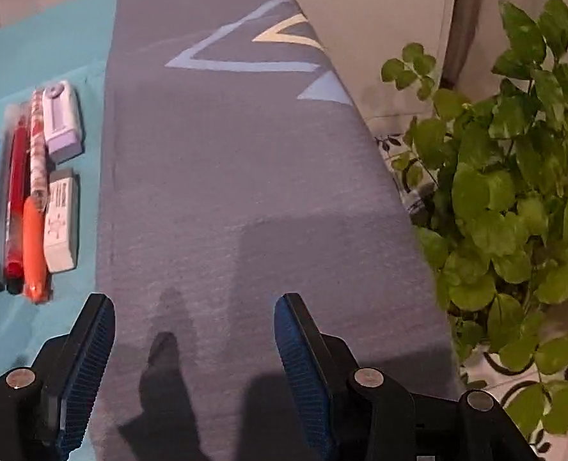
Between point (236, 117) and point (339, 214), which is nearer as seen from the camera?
point (339, 214)

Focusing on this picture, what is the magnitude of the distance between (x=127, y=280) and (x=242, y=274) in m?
0.05

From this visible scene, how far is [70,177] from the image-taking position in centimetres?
19.5

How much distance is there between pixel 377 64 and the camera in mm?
703

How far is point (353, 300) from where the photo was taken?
161 mm

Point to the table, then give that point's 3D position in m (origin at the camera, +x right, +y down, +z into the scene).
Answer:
[232, 148], at (-0.027, -0.045, 0.209)

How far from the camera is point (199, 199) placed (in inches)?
7.59

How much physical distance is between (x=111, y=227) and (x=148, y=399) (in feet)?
0.30

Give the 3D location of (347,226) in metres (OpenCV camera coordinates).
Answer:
(0.029, -0.001, 0.180)

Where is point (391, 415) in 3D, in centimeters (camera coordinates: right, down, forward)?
(2.3, 3.7, 7.1)

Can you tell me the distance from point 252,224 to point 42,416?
13.2 cm

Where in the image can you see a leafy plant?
(552, 160)

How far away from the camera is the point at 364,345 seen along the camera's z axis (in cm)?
15.1

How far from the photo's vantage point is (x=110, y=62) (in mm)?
264

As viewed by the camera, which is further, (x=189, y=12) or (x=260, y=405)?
(x=189, y=12)

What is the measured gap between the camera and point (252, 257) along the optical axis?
17.5 cm

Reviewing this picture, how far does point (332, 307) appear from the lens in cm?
16.1

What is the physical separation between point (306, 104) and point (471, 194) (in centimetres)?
16.8

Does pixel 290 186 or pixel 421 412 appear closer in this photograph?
pixel 421 412
